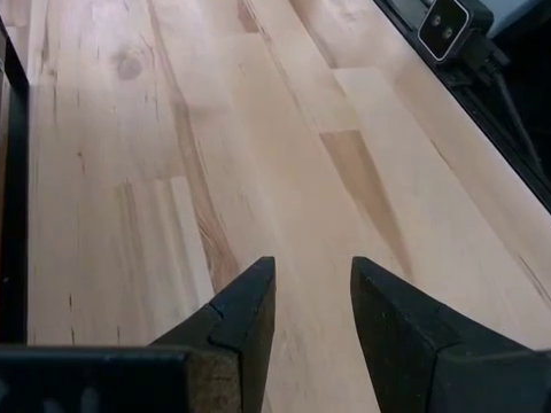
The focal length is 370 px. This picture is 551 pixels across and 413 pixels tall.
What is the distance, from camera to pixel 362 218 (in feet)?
0.731

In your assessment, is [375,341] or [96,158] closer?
[375,341]

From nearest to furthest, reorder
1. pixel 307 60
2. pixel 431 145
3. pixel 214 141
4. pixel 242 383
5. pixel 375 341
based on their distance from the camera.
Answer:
pixel 242 383, pixel 375 341, pixel 214 141, pixel 431 145, pixel 307 60

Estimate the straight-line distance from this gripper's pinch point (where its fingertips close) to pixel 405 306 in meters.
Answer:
0.039

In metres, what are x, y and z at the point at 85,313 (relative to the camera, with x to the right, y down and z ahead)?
(-0.086, 0.049, 0.170)

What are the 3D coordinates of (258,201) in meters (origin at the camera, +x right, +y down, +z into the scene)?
(-0.010, -0.003, 0.220)

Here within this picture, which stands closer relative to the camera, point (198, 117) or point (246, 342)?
point (246, 342)

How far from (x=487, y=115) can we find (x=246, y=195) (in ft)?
0.707

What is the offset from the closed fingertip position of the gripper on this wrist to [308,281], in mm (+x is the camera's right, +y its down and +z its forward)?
(4, 19, 85)

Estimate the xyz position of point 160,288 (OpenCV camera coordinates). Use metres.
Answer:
(-0.056, 0.040, 0.181)

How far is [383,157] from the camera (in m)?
0.256

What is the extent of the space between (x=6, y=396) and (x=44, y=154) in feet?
0.713

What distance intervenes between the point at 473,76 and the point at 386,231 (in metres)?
0.175

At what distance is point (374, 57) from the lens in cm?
32.7

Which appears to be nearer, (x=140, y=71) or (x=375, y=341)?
(x=375, y=341)

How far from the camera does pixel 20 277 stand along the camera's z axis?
17.5cm

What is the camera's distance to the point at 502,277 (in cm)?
21.2

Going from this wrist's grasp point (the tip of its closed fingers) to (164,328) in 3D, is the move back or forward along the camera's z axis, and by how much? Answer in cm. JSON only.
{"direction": "forward", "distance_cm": 6.2}

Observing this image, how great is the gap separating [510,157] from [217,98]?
0.731 feet

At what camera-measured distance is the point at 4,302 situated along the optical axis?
0.168 m

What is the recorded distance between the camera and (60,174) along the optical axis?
212 mm

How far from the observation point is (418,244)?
217 millimetres

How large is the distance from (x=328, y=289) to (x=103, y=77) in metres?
0.212

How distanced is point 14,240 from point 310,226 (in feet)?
0.499

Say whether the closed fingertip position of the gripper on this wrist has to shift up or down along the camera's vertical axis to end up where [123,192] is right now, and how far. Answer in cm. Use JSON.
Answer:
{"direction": "up", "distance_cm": 2.8}

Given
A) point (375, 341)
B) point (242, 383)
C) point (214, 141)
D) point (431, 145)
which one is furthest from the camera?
point (431, 145)

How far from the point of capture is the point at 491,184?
256 millimetres
